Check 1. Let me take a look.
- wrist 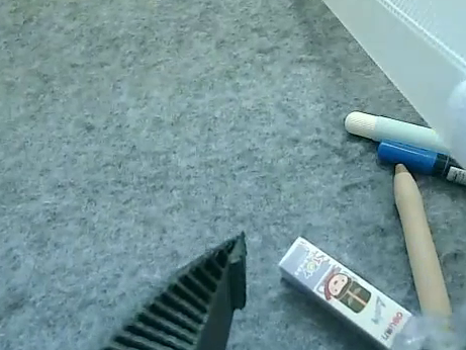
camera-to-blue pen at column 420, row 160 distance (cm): 20.3
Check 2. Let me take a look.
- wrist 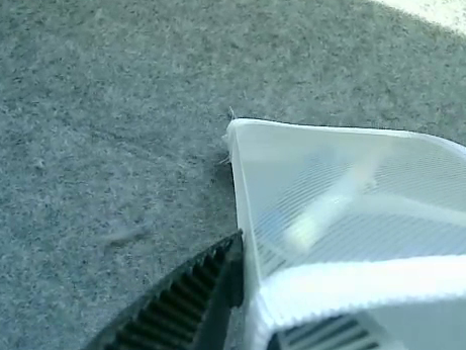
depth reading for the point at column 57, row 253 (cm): 28.9
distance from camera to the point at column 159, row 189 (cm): 29.8
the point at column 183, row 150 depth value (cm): 30.4
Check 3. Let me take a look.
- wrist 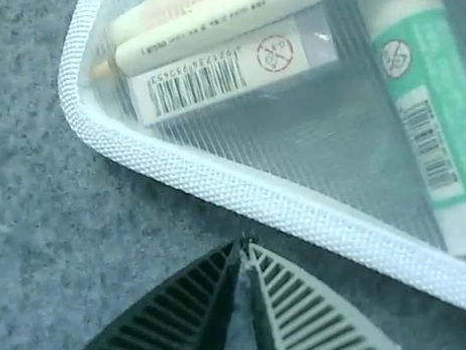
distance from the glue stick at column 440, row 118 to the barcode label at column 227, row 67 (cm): 6.2
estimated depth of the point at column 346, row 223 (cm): 12.2
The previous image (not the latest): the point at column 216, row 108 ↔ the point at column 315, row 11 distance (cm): 10.3
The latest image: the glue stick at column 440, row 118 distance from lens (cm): 12.1
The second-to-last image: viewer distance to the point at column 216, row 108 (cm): 31.1
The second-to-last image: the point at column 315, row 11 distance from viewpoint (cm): 32.9
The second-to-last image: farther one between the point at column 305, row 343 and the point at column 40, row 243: point at column 40, row 243
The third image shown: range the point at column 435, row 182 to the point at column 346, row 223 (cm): 2.8
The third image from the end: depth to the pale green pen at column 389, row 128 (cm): 21.4
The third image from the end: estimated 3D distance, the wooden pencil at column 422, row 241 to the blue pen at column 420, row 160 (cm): 3.9
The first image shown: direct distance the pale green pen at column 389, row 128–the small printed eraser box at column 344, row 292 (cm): 8.5
